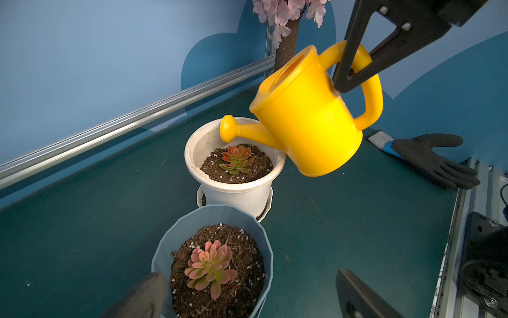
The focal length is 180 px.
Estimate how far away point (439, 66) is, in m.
0.44
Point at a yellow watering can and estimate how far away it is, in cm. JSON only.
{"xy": [307, 125], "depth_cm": 19.4}
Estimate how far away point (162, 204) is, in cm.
38.2
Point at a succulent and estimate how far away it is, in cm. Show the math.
Position in the image: (209, 262)
Edge pixels: (190, 257), (234, 278)
Size in pixels = √((234 - 190)² + (278 - 257)²) = 49 px
Physical size ≈ 6.1 cm
Distance from the camera = focal length × physical size / size in pixels = 180 × 6.1 / 49 = 22.4 cm
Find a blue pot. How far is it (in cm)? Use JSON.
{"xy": [210, 214], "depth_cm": 25.4}
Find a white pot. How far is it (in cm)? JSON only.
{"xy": [247, 195], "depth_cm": 26.8}
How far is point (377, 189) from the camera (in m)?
0.43
